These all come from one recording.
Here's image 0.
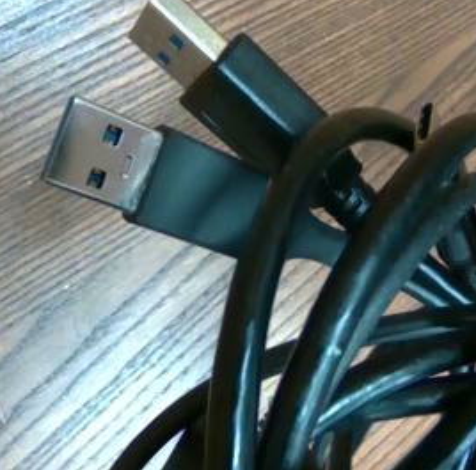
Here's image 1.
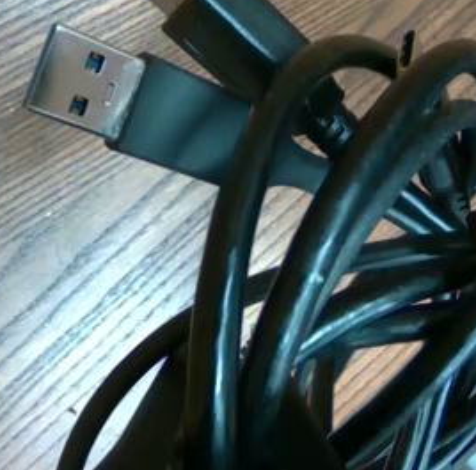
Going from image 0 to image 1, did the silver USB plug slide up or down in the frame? up
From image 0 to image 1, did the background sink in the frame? no
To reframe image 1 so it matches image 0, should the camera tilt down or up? up
